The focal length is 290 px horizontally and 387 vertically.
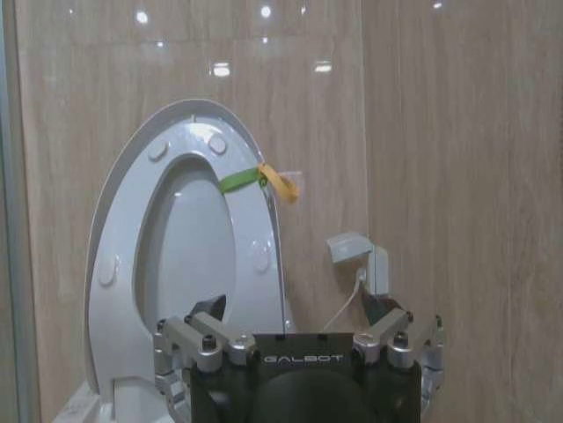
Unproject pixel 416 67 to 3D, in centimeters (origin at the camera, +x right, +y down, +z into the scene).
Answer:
(27.8, -23.6, 59.9)

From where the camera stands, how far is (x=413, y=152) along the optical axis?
0.62m

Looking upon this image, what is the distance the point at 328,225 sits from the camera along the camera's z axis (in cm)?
93.2

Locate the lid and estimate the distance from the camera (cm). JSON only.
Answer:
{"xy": [186, 251], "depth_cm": 62.3}

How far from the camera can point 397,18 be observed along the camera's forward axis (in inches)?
26.55

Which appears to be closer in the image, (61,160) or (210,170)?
(210,170)

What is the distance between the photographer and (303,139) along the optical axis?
92.1 cm

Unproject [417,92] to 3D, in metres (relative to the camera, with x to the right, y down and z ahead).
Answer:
(0.279, -0.196, 0.598)

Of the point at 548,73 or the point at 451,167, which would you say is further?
the point at 451,167

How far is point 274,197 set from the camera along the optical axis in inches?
23.74

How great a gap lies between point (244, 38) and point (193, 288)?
0.61 metres

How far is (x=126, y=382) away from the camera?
0.56m

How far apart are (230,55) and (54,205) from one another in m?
0.66

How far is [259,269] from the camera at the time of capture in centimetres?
54.9

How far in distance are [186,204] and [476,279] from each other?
564mm

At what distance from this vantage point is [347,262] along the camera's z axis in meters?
0.93

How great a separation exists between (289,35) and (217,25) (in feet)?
0.75

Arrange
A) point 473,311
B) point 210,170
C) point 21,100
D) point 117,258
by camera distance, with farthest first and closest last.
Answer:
point 21,100 → point 210,170 → point 117,258 → point 473,311
